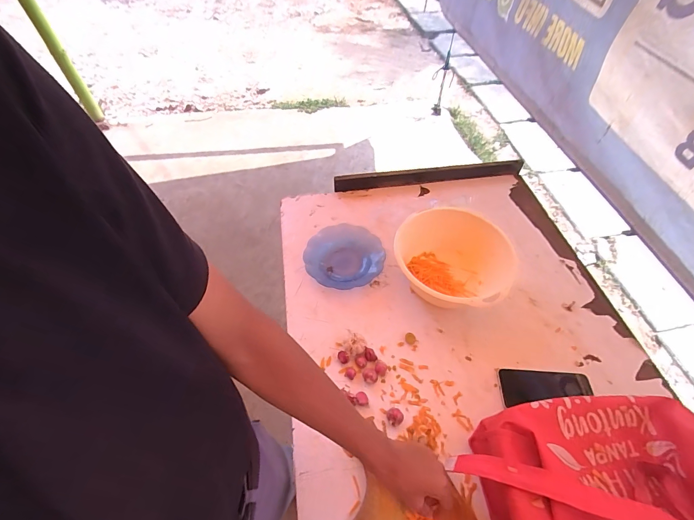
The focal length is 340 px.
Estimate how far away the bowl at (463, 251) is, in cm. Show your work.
Edges: (395, 257), (518, 258)
Physical span ~ 26.7 cm
Span in the image = sqrt((518 - 395)**2 + (258 - 257)**2) = 123 px
Distance from the camera = focal length * physical span / span in the image = 340 * 26.7 / 123 = 73.8 cm
